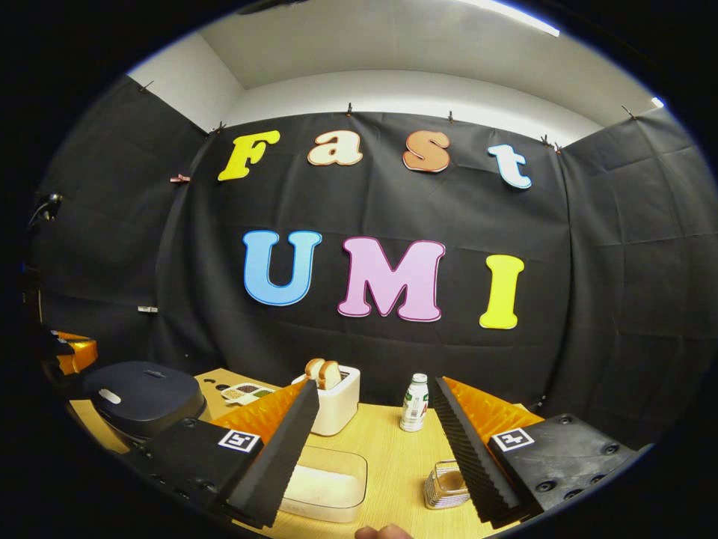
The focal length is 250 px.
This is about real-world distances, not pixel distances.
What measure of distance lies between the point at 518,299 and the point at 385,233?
1.925 feet

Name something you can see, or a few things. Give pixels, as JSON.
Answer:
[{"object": "clear rice container", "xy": [324, 484]}, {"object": "pale button", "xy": [110, 395]}]

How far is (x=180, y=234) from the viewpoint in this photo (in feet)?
2.870

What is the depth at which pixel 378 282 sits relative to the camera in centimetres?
82.9

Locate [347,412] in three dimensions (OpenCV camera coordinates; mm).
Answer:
(-39, 429, 536)

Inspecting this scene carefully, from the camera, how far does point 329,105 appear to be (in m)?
0.993

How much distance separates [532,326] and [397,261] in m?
0.618

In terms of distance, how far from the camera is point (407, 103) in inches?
38.26

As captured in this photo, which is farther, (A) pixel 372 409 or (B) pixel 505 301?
(B) pixel 505 301

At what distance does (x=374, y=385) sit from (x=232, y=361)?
1.878 ft

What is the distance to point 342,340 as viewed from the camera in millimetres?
810

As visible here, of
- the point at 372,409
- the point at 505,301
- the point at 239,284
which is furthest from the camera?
the point at 239,284

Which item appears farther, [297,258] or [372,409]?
[297,258]

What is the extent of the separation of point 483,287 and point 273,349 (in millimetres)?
821

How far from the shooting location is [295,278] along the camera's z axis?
0.851 m

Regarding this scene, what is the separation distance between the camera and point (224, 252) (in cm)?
87.7

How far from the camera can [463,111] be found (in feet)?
3.107

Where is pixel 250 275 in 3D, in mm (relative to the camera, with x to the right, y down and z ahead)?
(-418, 23, 861)
